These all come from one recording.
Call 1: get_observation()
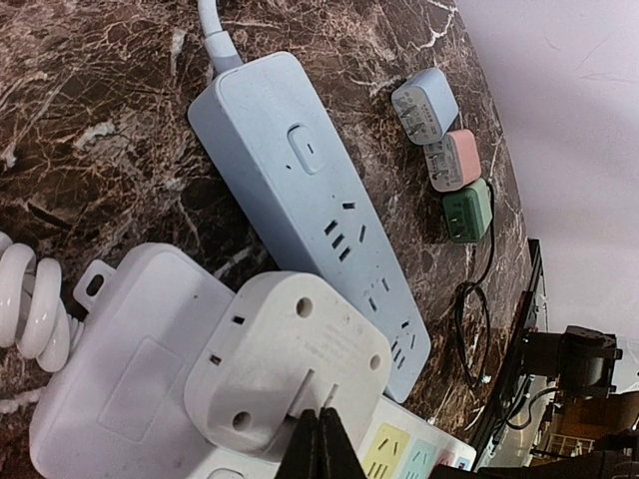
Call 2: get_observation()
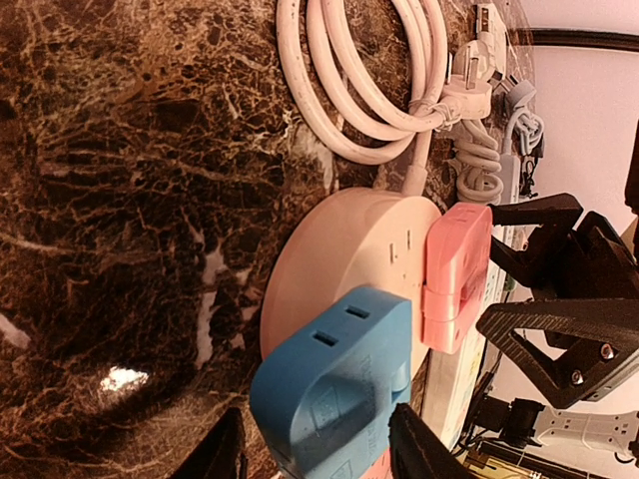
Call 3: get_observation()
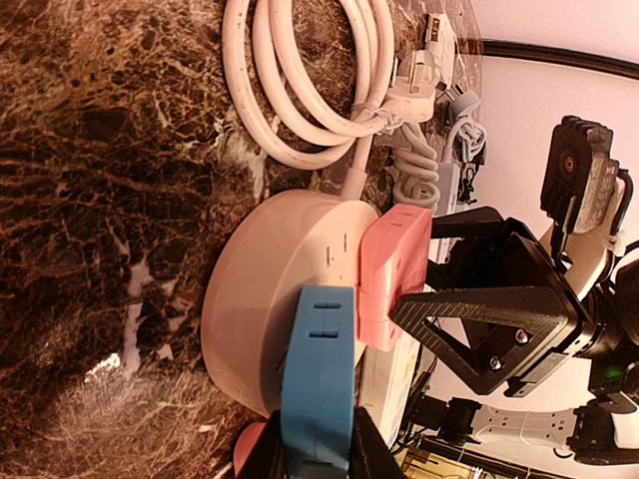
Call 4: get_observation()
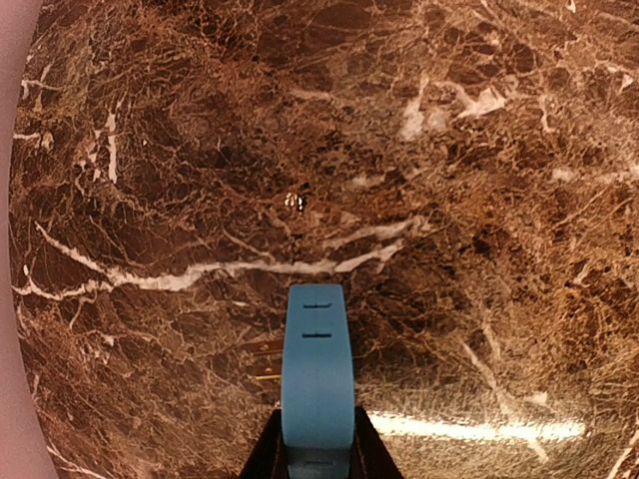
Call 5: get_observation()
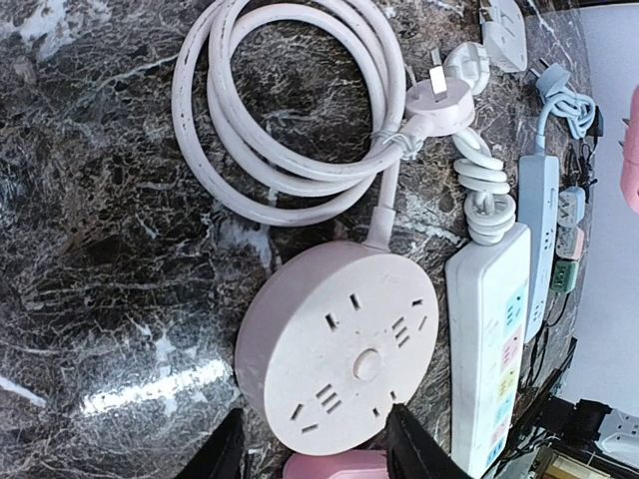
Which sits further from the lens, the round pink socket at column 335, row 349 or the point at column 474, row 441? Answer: The point at column 474, row 441.
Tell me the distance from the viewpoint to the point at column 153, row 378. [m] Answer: 0.120m.
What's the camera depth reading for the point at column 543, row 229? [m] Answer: 0.241m.
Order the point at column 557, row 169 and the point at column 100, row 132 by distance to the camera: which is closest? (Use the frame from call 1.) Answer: The point at column 100, row 132.
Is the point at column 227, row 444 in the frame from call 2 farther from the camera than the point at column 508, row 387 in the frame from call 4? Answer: No.
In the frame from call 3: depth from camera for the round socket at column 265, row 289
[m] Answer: 0.101m.
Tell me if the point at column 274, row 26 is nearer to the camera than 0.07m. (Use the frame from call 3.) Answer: No.
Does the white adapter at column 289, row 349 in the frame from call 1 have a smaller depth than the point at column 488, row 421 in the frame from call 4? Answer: Yes.
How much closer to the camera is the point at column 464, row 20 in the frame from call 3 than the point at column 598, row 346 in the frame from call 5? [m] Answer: 0.155m.
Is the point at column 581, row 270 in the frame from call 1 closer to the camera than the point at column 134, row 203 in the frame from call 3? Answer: No.
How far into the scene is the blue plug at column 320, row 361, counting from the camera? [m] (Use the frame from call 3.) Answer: 0.078m.
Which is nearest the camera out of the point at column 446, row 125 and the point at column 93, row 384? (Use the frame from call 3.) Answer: The point at column 93, row 384.
